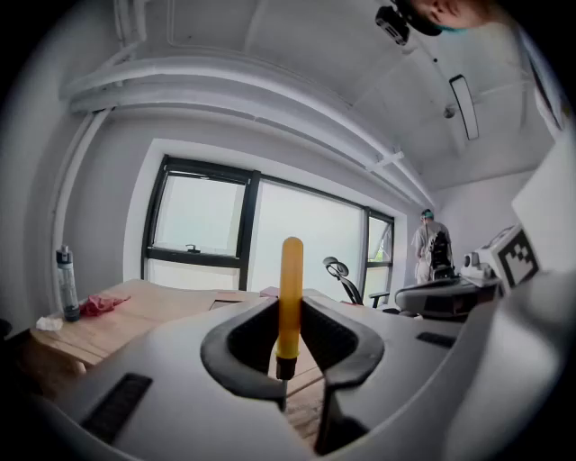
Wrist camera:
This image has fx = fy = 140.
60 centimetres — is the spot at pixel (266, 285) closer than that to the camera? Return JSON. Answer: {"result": false}
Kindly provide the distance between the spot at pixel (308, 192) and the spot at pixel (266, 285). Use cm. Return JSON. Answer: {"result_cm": 114.5}
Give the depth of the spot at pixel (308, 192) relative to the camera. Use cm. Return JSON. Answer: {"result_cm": 156.0}
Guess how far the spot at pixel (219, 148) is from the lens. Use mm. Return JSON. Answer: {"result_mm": 920}
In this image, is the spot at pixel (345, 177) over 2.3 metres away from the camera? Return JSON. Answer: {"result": false}
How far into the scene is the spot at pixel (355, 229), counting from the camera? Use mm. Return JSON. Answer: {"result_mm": 1895}
